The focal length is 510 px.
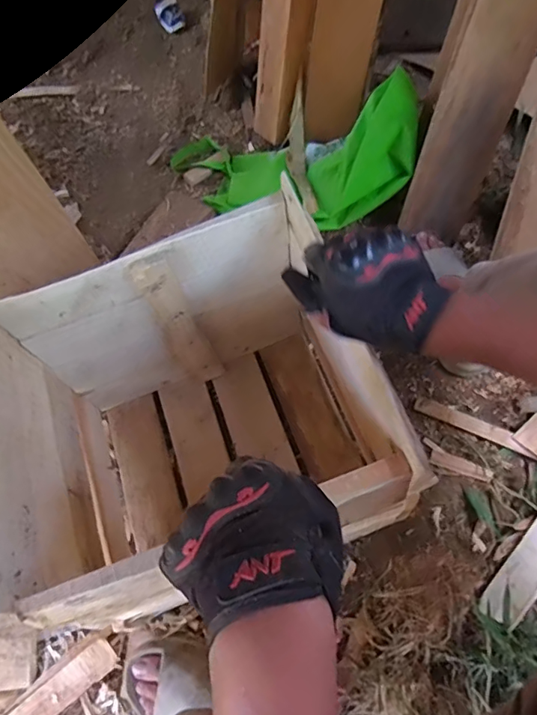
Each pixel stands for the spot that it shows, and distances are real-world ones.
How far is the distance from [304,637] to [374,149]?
35.03 inches

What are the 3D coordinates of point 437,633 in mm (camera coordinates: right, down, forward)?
(218, 354, 652)

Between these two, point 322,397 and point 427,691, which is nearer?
point 427,691

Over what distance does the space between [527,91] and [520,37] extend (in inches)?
14.49

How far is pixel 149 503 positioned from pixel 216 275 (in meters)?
0.410

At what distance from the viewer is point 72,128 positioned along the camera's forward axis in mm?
1342

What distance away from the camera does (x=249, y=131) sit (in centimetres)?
125.1

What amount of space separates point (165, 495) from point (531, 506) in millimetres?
582

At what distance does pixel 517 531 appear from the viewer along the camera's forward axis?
2.411 ft

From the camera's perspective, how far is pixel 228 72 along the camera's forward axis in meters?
1.336

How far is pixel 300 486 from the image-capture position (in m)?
0.313

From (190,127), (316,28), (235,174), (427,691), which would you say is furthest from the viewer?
(190,127)

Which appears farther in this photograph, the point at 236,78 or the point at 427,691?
the point at 236,78

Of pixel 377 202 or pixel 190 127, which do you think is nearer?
pixel 377 202

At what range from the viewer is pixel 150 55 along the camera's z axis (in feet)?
4.848

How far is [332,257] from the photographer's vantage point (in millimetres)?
459

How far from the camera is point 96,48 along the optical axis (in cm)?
150.4

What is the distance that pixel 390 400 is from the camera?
0.474 m

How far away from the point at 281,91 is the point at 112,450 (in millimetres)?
818

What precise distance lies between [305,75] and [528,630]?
106.0 cm

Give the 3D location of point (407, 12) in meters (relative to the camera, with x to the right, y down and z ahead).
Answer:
(0.332, -0.828, 1.219)

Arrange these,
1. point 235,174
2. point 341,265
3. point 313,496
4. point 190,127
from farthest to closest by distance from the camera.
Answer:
point 190,127, point 235,174, point 341,265, point 313,496

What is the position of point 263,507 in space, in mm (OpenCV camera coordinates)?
(-3, 86, 288)
